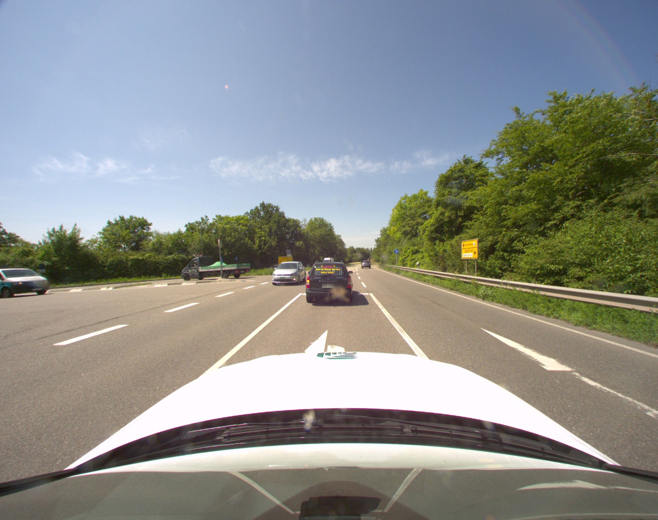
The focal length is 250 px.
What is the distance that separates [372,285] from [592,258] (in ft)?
29.6

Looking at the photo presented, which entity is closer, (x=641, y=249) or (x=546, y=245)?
(x=641, y=249)

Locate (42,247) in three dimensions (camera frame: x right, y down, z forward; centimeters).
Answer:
(-3476, -132, 2940)

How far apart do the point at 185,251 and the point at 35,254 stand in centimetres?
1627

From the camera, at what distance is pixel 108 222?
3934cm

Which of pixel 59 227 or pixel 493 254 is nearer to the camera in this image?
pixel 493 254

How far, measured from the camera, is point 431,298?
9291 mm

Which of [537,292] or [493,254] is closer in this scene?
[537,292]

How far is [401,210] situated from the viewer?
39.0 m

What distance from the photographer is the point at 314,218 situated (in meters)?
78.7

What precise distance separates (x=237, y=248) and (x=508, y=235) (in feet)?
135

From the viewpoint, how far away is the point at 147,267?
33.4 m

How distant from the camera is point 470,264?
50.2 feet

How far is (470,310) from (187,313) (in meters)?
8.27

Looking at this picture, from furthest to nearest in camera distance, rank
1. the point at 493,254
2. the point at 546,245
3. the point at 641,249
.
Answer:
the point at 493,254, the point at 546,245, the point at 641,249

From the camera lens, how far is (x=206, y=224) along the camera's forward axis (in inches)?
1866

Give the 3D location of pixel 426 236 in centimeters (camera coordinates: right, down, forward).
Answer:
(957, -231, 2543)

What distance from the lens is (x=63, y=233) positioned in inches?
1210

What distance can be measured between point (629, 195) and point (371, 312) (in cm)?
757

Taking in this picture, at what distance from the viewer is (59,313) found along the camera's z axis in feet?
25.6

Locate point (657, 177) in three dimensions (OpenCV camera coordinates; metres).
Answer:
(10.29, -2.55, 7.82)

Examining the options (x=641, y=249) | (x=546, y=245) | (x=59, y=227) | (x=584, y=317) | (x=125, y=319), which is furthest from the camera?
(x=59, y=227)

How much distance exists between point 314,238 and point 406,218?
39.6 m
